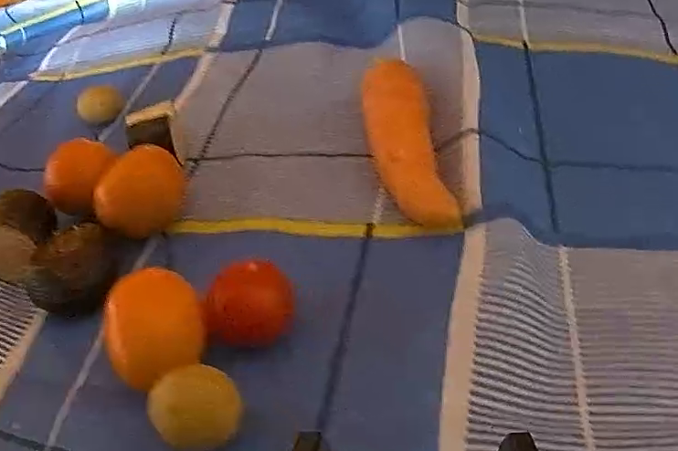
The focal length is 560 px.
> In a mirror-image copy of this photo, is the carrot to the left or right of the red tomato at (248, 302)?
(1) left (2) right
(1) left
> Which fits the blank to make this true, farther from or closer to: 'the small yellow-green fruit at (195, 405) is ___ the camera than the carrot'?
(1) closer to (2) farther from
(1) closer to
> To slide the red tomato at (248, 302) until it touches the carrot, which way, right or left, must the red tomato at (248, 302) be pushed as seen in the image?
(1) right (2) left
(1) right
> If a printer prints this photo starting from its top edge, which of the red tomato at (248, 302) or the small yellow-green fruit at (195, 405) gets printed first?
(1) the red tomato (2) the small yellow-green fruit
(1) the red tomato
